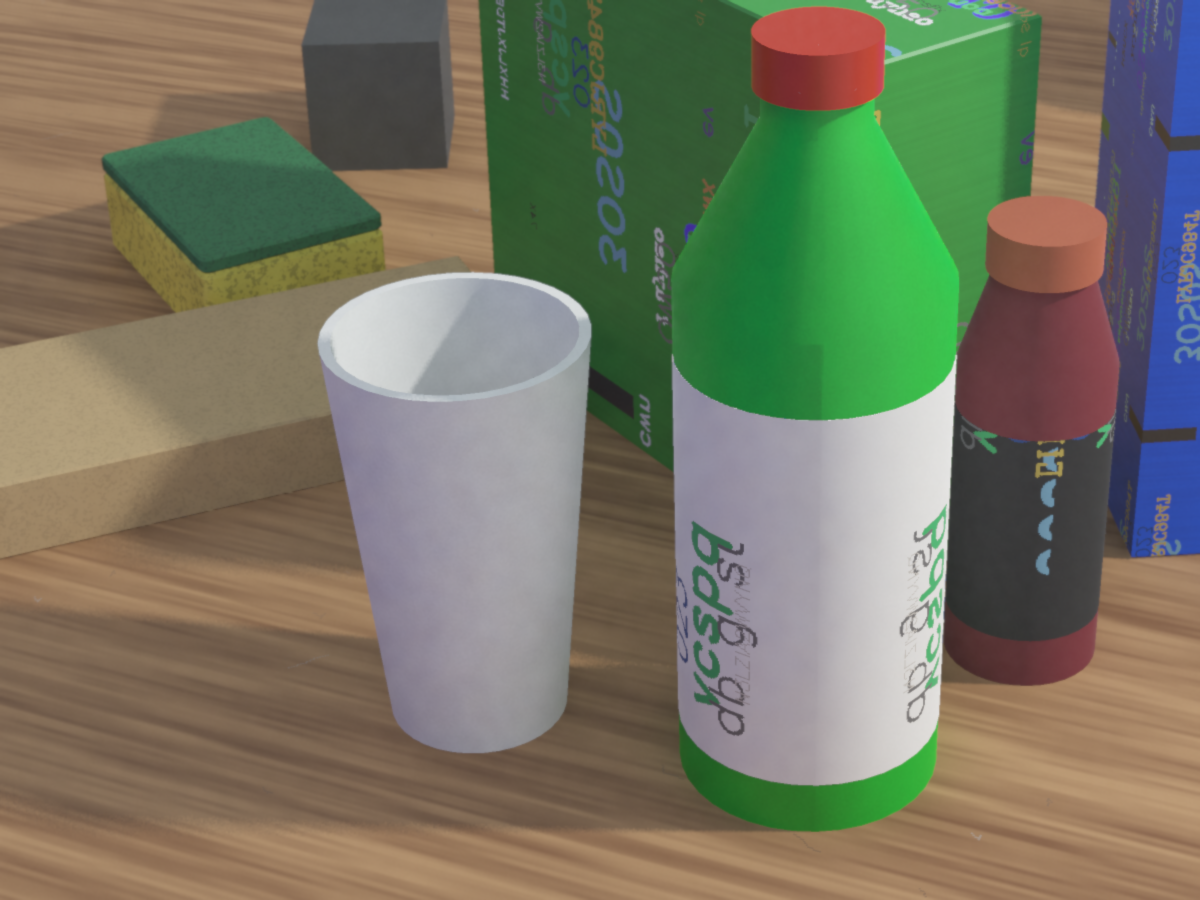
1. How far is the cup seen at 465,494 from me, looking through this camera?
Approx. 614 mm.
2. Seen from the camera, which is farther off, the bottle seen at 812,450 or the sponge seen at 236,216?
The sponge.
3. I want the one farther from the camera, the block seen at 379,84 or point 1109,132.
The block seen at 379,84.
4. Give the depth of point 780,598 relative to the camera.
Approx. 597 mm.
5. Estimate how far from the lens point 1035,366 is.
Approx. 635 mm.
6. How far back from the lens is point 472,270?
Approx. 912 mm.
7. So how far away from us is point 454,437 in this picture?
Approx. 603 mm.
